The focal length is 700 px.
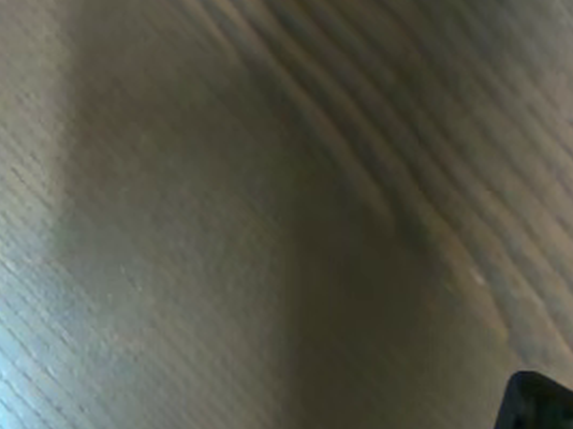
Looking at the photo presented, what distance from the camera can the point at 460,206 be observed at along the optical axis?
0.271 metres

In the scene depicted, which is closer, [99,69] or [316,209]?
[99,69]

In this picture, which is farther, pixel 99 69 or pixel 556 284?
pixel 556 284

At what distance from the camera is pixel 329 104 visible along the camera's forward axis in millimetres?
254

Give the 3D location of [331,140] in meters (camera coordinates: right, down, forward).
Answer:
(0.015, -0.027, 0.255)

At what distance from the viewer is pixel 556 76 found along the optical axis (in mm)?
284

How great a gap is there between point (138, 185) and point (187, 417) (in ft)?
0.263

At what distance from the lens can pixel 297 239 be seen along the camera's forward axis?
0.823ft

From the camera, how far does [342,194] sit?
256 mm

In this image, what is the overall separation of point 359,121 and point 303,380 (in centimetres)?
9.4

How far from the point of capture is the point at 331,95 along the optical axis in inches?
10.02

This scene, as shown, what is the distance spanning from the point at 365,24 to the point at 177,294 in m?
0.118

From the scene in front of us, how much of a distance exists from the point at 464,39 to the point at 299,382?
0.456 ft

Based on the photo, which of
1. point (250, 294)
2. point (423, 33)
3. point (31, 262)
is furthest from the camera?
point (423, 33)

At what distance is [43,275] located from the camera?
0.222 m

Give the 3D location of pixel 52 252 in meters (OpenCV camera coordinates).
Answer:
(-0.077, 0.013, 0.223)

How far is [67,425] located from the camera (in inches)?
8.88

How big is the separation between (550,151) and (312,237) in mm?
99

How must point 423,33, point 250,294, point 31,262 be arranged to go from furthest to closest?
point 423,33, point 250,294, point 31,262

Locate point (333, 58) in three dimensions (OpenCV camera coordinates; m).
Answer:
(0.016, -0.056, 0.255)

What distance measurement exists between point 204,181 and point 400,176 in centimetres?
7.2

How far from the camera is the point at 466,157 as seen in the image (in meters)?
0.272

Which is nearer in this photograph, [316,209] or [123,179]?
[123,179]
